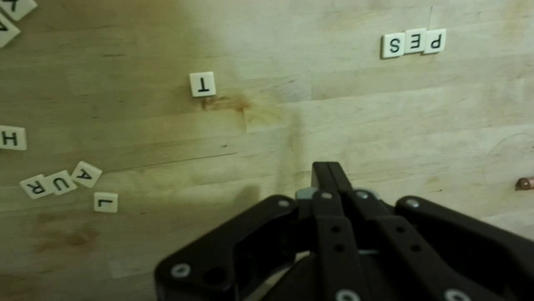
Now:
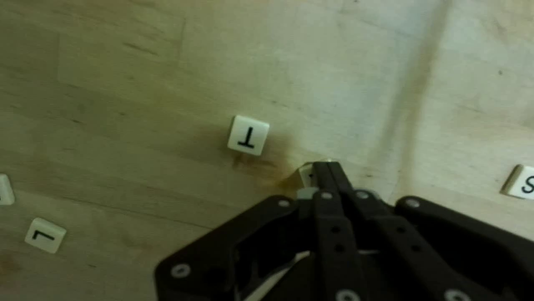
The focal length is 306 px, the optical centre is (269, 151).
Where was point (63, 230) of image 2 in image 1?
[116, 193]
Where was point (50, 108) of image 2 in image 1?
[76, 115]
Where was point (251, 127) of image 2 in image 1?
[201, 77]
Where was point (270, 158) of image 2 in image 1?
[223, 93]
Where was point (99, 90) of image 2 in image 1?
[100, 91]
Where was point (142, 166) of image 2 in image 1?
[146, 131]
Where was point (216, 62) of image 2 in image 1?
[162, 45]
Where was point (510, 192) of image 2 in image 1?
[386, 55]
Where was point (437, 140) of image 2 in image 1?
[322, 40]
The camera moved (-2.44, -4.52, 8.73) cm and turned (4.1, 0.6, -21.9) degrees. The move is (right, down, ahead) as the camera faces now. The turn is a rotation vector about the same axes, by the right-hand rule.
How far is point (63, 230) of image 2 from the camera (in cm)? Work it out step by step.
In image 1: (116, 193)
Lens distortion: small
With the camera's turn undone = (116, 193) rotated by (-4.1, -0.6, 21.9) degrees = (102, 154)
Shift in y = 154 - 230 = -76 px
Pixels from centre = 154 - 151 = 3 px
Depth = (focal length * move down - pixels from centre * move ahead) / shift = (306 * (-4.52) - 3 * 8.73) / (-76) = (-1383.12 - 26.19) / (-76) = -1409.31 / (-76) = 18.5 cm
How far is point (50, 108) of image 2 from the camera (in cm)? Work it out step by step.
In image 1: (76, 115)
Lens distortion: small
With the camera's turn undone = (76, 115) rotated by (-4.1, -0.6, 21.9) degrees = (97, 67)
Shift in x = 97 - 50 = 47 px
Pixels from centre = 97 - 269 = -172 px
Depth = (focal length * move right - pixels from centre * move ahead) / shift = (306 * (-2.44) - (-172) * 8.73) / 47 = (-746.64 - (-1501.56)) / 47 = 754.92 / 47 = 16.1 cm
